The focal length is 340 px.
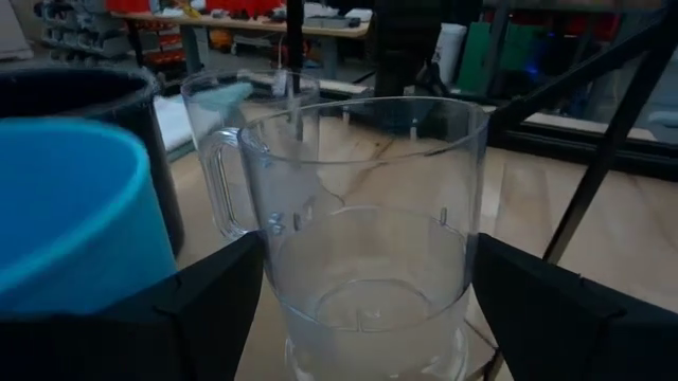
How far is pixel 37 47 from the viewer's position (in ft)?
10.728

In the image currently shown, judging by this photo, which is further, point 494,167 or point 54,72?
point 494,167

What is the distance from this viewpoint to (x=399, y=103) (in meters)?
0.132

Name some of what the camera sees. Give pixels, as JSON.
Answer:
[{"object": "handle", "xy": [217, 179]}]

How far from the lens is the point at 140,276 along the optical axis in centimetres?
8.8

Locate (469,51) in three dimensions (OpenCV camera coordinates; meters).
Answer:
(1.189, -1.321, 3.161)

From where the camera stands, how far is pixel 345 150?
0.138 meters

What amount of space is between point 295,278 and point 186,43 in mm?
3083

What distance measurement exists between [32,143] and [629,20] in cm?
246.5

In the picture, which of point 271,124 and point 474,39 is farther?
point 474,39

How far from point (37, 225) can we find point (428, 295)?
0.403 feet

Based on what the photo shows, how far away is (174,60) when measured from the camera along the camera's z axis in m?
3.345

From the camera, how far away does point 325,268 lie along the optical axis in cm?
8.0

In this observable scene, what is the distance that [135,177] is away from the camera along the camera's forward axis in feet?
0.285

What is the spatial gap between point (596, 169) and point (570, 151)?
0.396m

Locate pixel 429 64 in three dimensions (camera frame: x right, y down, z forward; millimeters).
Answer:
(116, -171, 451)

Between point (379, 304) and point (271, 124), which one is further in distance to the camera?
point (271, 124)

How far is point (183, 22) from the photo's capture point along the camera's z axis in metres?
2.191
